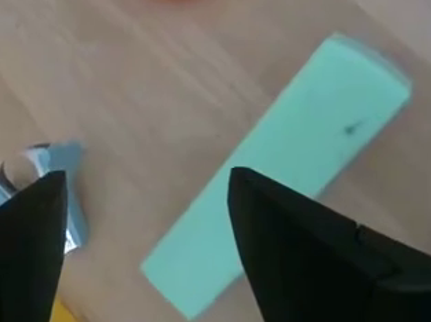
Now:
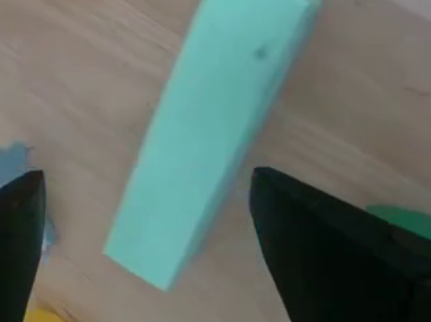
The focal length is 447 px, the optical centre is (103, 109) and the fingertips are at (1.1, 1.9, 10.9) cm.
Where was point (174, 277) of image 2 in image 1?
[202, 311]
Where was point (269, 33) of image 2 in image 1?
[362, 114]
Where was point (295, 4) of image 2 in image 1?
[396, 94]
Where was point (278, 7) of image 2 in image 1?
[379, 92]
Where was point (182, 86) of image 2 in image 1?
[263, 139]
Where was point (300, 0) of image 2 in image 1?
[401, 90]
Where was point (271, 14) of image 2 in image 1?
[370, 97]
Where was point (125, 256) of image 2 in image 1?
[160, 281]
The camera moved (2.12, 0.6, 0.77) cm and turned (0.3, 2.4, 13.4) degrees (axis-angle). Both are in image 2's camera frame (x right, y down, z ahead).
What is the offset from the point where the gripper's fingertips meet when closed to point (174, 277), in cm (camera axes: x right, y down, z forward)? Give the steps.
Match in image 1: (202, 311)
Lens distortion: small
Corrected for the turn = (202, 311) rotated by (-0.3, -2.4, -13.4) degrees = (227, 286)
Parallax in x = 227 - 174 = 53 px
Pixels from centre = 227 - 103 = 124 px
Depth = (focal length * move right - pixels from centre * move ahead) / parallax = (447 * 2.12 - 124 * 0.77) / 53 = (947.64 - 95.48) / 53 = 852.16 / 53 = 16.1 cm
Right of the camera = (x - centre x) * depth / focal length = (174 - 103) * 16.1 / 447 = 2.6 cm
Down from the camera = (y - centre y) * depth / focal length = (277 - 109) * 16.1 / 447 = 6.1 cm
Offset = (right, down, depth) - fingertips = (2.6, 6.1, 16.1) - (1.1, 1.9, 10.9) = (1.5, 4.2, 5.2) cm
Would the fingertips close on that exact spot? no
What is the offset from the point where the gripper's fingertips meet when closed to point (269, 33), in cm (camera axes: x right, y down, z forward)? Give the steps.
Match in image 1: (362, 114)
Lens distortion: small
Corrected for the turn = (362, 114) rotated by (-0.3, -2.4, -13.4) degrees = (332, 60)
Parallax in x = 332 - 269 = 63 px
Pixels from centre = 332 - 103 = 229 px
Depth = (focal length * move right - pixels from centre * move ahead) / parallax = (447 * 2.12 - 229 * 0.77) / 63 = (947.64 - 176.33) / 63 = 771.31 / 63 = 12.2 cm
Right of the camera = (x - centre x) * depth / focal length = (269 - 103) * 12.2 / 447 = 4.5 cm
Down from the camera = (y - centre y) * depth / focal length = (33 - 109) * 12.2 / 447 = -2.1 cm
Offset = (right, down, depth) - fingertips = (4.5, -2.1, 12.2) - (1.1, 1.9, 10.9) = (3.4, -4.0, 1.3) cm
Would the fingertips close on that exact spot? no
